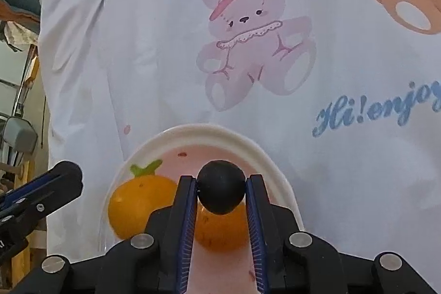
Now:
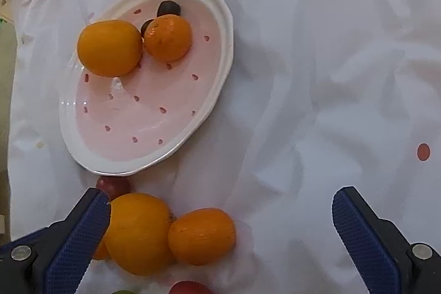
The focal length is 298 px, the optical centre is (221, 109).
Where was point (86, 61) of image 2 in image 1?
[120, 232]
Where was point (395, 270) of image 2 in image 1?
on the gripper
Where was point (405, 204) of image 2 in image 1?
out of view
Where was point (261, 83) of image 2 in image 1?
out of view
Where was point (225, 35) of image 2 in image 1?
hidden
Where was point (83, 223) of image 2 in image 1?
on the gripper
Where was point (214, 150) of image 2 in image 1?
out of view
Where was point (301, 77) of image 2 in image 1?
out of view
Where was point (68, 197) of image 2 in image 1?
out of view
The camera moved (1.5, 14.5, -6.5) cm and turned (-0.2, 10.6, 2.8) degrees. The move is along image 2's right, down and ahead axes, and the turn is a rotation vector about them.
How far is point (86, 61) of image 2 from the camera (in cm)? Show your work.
Same point in image 1: (120, 232)
Lens distortion: too large to triangulate
Depth ≈ 25.8 cm
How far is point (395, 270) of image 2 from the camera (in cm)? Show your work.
Same point in image 1: it moves with the camera, so can't triangulate
Depth ≈ 6.2 cm
